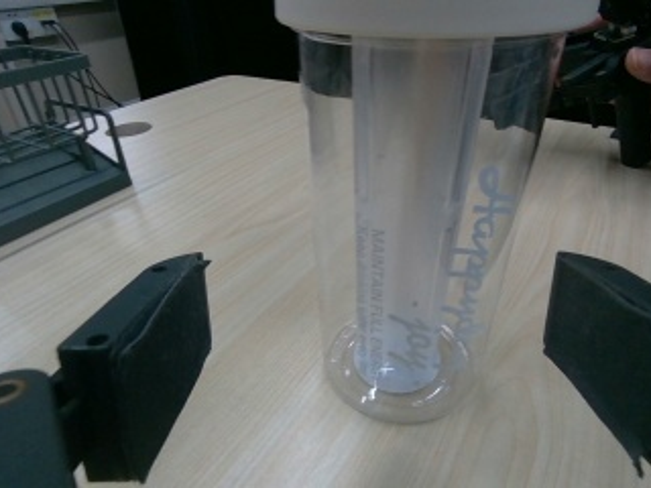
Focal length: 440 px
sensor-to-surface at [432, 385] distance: 6.6 inches
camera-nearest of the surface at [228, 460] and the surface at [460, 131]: the surface at [460, 131]
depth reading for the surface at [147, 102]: 23.4 inches
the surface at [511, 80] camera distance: 4.1 inches
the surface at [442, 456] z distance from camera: 6.6 inches
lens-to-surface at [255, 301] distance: 9.7 inches
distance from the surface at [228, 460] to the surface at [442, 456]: 3.2 inches
